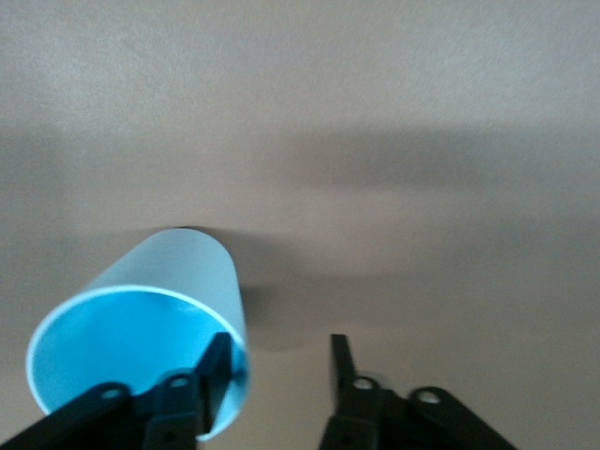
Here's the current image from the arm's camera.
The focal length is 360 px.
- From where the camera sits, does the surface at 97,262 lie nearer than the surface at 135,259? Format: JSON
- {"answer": false}
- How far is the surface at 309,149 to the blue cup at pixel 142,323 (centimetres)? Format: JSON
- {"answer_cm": 12.9}
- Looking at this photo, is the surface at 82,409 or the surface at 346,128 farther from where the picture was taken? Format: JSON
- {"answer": "surface at 346,128"}
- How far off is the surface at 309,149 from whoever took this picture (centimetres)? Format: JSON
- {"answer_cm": 19.2}
